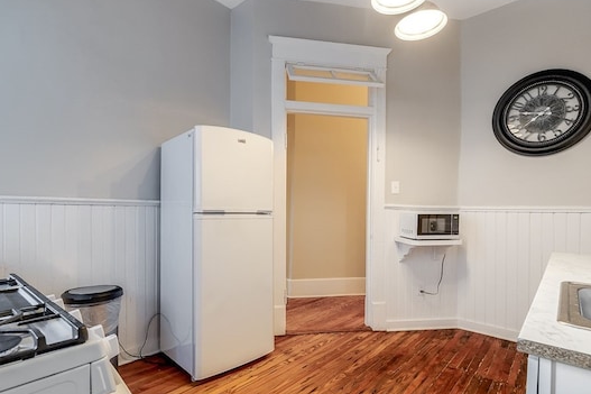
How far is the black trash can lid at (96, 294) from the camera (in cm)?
185.1
